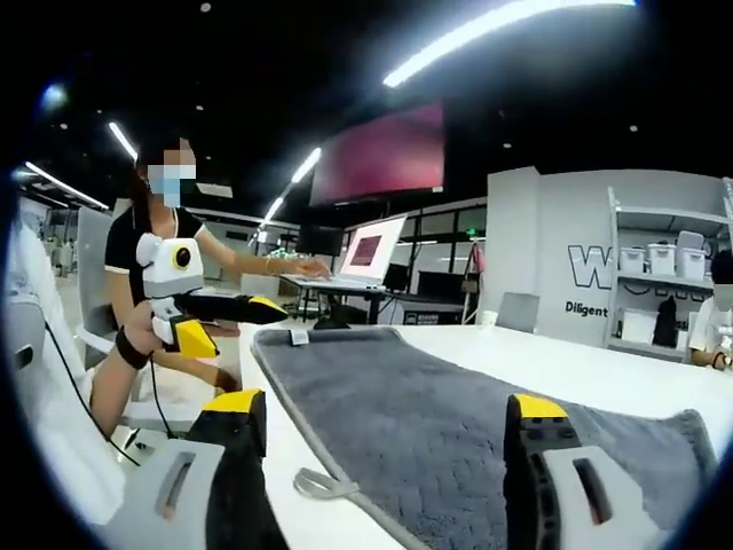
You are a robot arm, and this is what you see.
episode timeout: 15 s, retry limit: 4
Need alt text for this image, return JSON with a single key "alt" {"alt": "Wide-angle view from between two black and yellow gripper jaws of a grey cloth on a white table, with a masked person using a laptop in the background"}
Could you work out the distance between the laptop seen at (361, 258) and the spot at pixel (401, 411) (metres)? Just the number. 0.68
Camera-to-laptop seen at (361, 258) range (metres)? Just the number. 0.87
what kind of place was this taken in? An office or lab
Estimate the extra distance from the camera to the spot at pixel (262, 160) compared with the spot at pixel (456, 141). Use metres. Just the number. 0.82
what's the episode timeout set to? 15 s
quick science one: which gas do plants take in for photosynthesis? Carbon dioxide
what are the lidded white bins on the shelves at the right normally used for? Storing things
